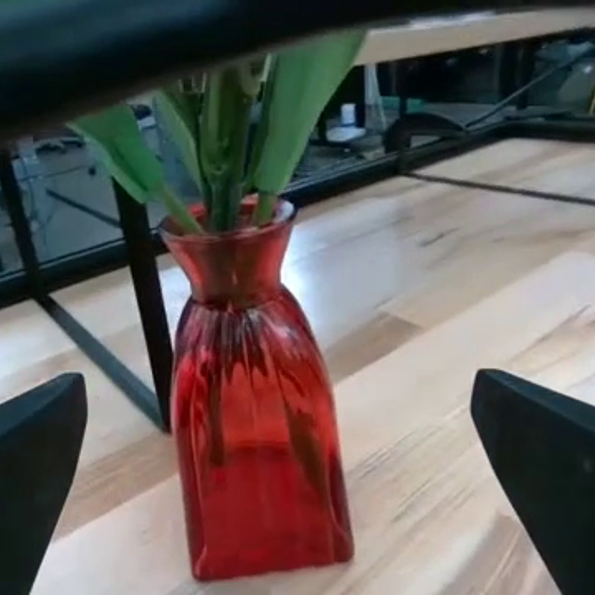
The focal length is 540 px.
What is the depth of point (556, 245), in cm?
36.8
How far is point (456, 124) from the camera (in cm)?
63.4
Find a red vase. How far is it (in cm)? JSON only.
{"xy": [255, 427], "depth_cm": 15.0}
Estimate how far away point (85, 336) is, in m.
0.326
